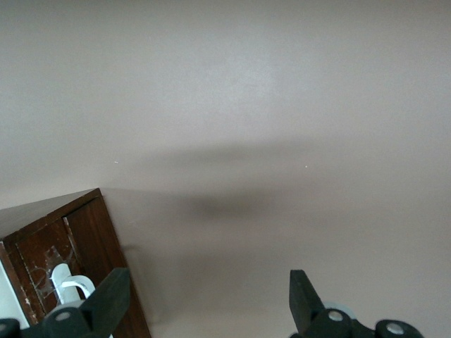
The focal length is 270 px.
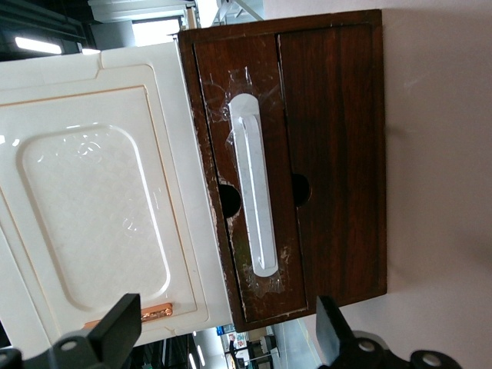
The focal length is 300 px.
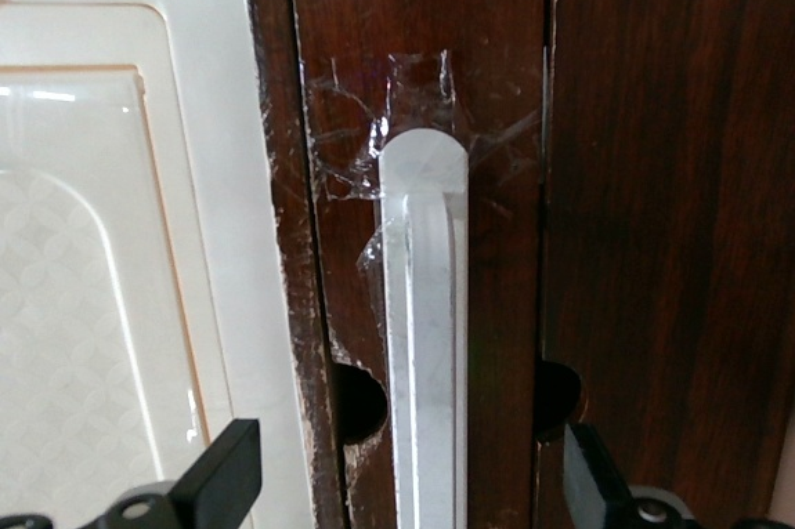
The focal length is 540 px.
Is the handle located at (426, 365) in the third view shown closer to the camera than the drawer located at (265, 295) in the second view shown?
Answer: Yes.
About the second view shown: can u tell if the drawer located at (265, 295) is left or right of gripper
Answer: Right.
